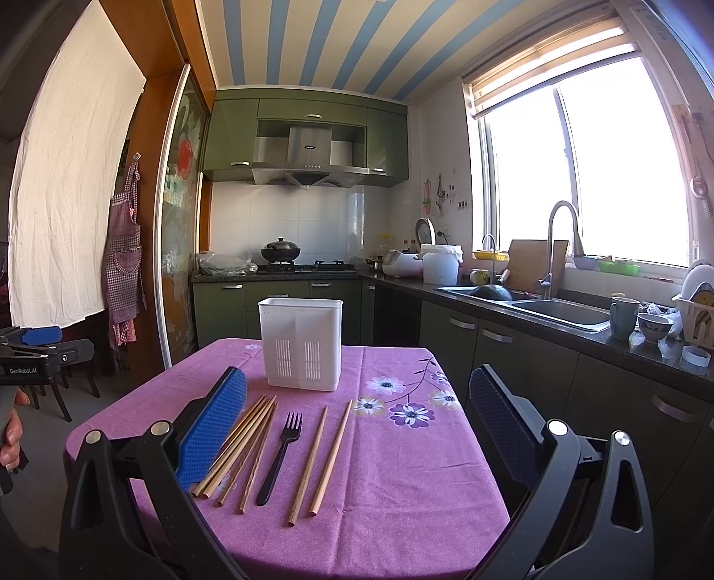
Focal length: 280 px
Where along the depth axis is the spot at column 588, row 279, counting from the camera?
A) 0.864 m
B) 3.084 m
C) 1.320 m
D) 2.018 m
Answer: A)
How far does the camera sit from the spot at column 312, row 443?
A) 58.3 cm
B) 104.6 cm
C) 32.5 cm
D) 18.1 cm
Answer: C)
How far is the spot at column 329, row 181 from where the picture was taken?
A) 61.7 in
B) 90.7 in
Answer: B)
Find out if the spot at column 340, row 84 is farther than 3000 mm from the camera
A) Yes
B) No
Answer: B)
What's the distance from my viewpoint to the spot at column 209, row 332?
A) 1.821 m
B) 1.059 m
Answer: A)
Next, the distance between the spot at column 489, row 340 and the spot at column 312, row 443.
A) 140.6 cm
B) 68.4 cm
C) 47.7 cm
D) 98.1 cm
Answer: B)
